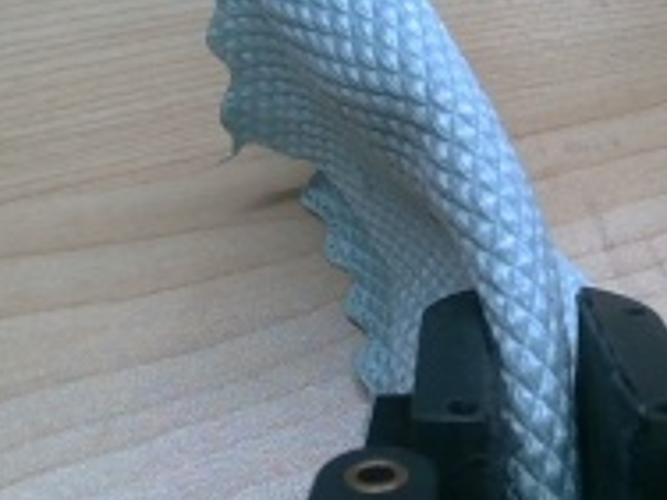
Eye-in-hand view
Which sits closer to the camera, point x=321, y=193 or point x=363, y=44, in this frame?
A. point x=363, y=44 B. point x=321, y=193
A
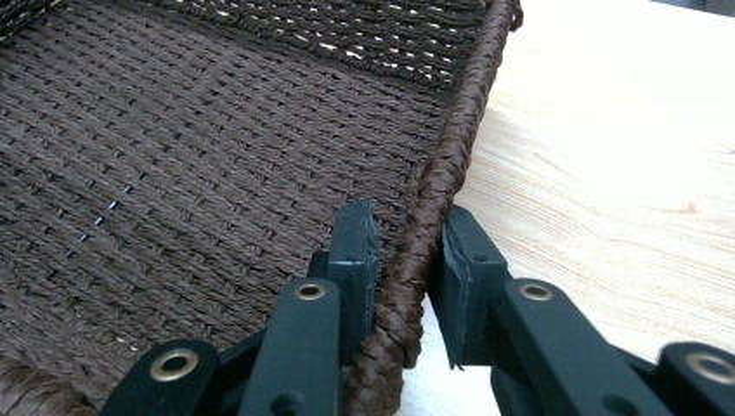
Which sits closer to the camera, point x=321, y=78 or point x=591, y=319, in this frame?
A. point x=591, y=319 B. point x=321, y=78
A
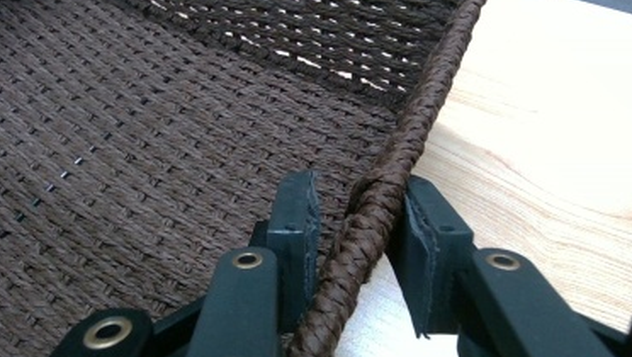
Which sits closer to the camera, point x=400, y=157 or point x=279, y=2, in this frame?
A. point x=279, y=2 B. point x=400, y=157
B
